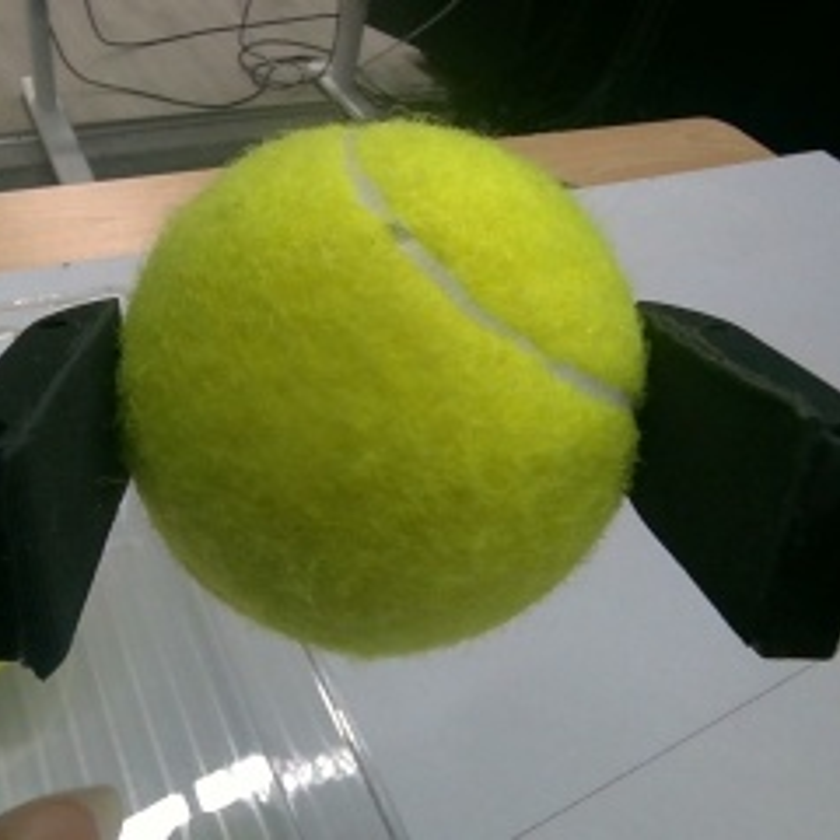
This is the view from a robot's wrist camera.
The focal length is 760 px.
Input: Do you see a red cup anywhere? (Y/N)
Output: N.
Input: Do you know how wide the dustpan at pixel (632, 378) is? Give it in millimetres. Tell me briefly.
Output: I don't see the dustpan anywhere in the frame.
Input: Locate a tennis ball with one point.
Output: (379, 390)
